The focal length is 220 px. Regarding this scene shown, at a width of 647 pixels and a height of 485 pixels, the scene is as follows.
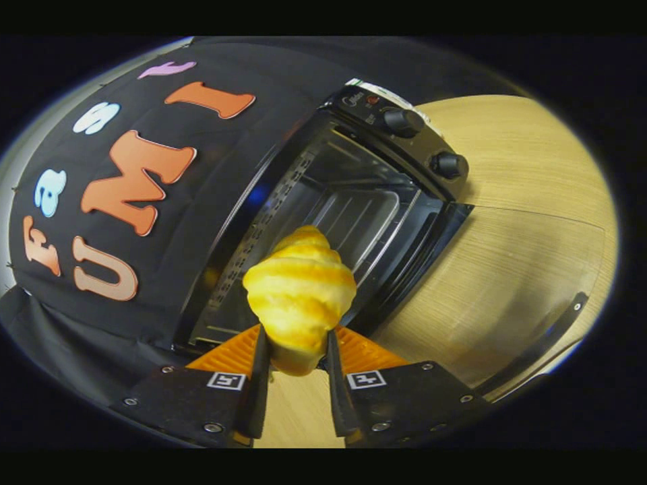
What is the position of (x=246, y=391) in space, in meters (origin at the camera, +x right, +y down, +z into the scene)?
(-0.027, 0.063, 0.060)

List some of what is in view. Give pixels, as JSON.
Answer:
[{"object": "worktop", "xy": [507, 269]}, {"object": "toaster oven", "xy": [332, 222]}]

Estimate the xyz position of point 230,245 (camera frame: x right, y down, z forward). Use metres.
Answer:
(-0.066, 0.002, 0.146)

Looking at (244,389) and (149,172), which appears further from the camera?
(149,172)

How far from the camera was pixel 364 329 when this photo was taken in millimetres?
220

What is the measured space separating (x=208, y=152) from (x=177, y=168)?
96mm

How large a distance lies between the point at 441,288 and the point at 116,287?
799mm

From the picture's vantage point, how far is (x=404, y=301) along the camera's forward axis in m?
0.23

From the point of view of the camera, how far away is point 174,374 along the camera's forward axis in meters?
0.06

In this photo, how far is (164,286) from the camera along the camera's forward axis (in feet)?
1.72

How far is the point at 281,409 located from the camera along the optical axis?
253 millimetres

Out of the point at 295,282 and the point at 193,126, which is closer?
the point at 295,282

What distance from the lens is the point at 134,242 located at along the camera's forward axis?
447 millimetres

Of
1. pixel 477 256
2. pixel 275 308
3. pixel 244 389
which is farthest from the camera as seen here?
pixel 477 256

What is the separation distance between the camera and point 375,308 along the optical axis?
8.68 inches

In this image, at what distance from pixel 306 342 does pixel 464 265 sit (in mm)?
178

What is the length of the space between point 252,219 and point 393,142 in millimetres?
127

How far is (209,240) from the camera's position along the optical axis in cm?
55.9
